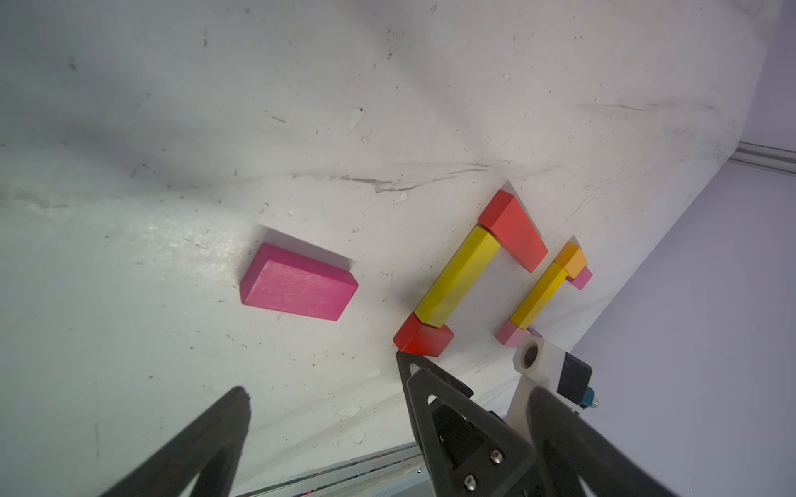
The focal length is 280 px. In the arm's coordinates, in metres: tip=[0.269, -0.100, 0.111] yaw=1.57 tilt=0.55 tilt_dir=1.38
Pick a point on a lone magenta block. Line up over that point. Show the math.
Lone magenta block: pixel (297, 281)
Going straight down, the gripper lands at: (314, 269)
Error right in the image ~ -0.010 m
Error up in the image ~ -0.002 m
Image right, in the arm's axes = (cos(yaw), sin(yaw)) = (cos(1.57), sin(1.57)) = (0.001, 1.000)
Image up, in the arm's axes = (-sin(yaw), cos(yaw)) = (-1.000, 0.001)
Move = error right * image right + error up * image up = -0.010 * (0.001, 1.000) + (-0.002) * (-1.000, 0.001) = (0.002, -0.010) m
Goal = tip + move = (0.269, -0.100) + (0.002, -0.010) = (0.271, -0.110) m
Distance to move = sqrt(0.002**2 + (-0.010)**2) = 0.010 m
Lined up before moving (within 0.02 m)? 0.010 < 0.02, so yes
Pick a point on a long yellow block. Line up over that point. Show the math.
Long yellow block: pixel (458, 275)
Going straight down, the gripper lands at: (314, 269)
Error right in the image ~ 0.114 m
Error up in the image ~ -0.051 m
Image right, in the arm's axes = (cos(yaw), sin(yaw)) = (cos(1.57), sin(1.57)) = (0.001, 1.000)
Image up, in the arm's axes = (-sin(yaw), cos(yaw)) = (-1.000, 0.001)
Move = error right * image right + error up * image up = 0.114 * (0.001, 1.000) + (-0.051) * (-1.000, 0.001) = (0.051, 0.114) m
Goal = tip + move = (0.269, -0.100) + (0.051, 0.114) = (0.320, 0.014) m
Distance to move = sqrt(0.051**2 + 0.114**2) = 0.125 m
Lined up before moving (within 0.02 m)? 0.125 >= 0.02, so no
